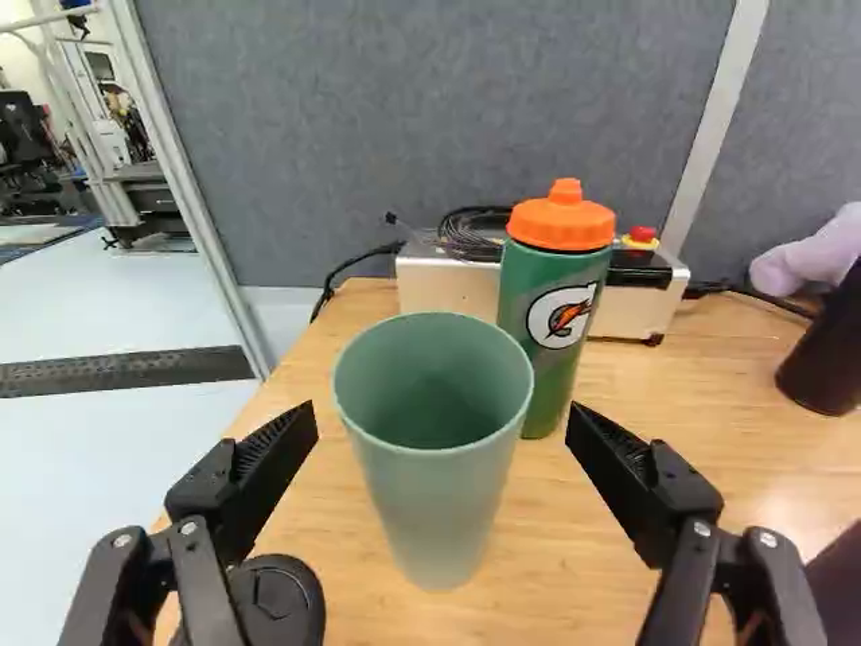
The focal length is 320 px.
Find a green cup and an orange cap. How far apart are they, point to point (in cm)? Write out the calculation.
Green cup: pixel (432, 386), depth ≈ 20.1 cm
Orange cap: pixel (560, 221), depth ≈ 19.4 cm
Offset across the image ≈ 12.8 cm
Depth offset = 20.1 − 19.4 = 0.7 cm
Distance = √(offset across the image² + depth offset²) = √(12.8² + 0.7²) = 12.8 cm
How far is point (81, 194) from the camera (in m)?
2.513
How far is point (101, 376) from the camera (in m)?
1.410
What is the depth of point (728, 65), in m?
0.403
